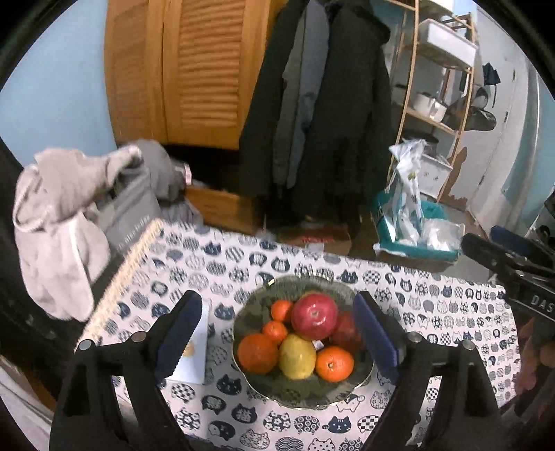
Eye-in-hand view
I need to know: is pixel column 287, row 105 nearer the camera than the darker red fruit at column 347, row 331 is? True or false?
false

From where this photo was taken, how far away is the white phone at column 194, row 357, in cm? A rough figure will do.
around 30 cm

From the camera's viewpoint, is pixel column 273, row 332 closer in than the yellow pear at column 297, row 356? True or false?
false

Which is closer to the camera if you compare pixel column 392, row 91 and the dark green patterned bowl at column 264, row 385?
the dark green patterned bowl at column 264, row 385

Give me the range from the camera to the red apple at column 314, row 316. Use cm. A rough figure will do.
around 27 cm

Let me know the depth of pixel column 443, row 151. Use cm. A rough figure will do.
around 85 cm

